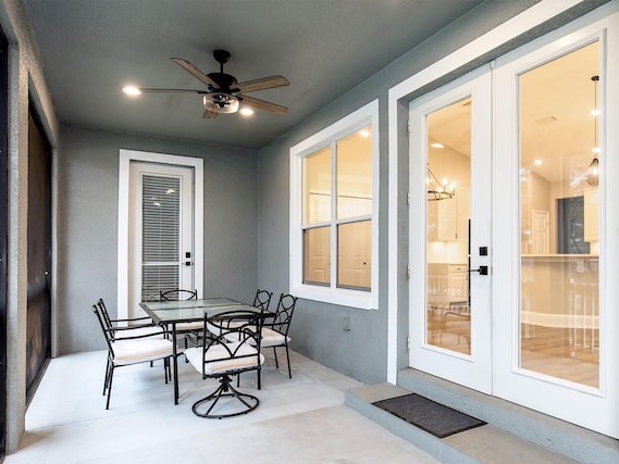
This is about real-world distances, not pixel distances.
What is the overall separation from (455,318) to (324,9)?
7.74ft

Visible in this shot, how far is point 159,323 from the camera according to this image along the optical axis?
11.1ft

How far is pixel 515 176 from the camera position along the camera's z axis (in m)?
2.56

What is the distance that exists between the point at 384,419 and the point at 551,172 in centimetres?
192

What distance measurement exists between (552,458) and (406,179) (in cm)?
211

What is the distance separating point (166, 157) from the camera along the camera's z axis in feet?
18.3

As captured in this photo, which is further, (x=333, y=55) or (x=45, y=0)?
(x=333, y=55)

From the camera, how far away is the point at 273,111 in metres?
3.59

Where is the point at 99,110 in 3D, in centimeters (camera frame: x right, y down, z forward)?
(-234, -136, 452)

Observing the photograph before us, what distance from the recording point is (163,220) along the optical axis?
18.5ft

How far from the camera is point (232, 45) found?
313cm

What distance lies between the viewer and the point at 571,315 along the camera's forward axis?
231 centimetres

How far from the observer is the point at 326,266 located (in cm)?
461

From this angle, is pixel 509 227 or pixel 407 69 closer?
pixel 509 227

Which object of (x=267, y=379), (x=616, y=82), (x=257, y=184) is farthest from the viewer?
(x=257, y=184)

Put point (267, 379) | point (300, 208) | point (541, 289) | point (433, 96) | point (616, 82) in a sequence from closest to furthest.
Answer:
1. point (616, 82)
2. point (541, 289)
3. point (433, 96)
4. point (267, 379)
5. point (300, 208)

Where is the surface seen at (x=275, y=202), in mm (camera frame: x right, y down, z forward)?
(-473, -412, 5684)

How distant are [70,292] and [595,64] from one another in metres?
5.49

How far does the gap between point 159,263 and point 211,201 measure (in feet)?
3.71

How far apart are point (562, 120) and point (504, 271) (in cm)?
97

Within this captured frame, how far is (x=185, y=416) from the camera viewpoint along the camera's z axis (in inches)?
116

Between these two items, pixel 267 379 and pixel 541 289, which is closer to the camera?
pixel 541 289

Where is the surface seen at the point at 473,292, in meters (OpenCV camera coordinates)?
(1.14, 0.42, 2.80)
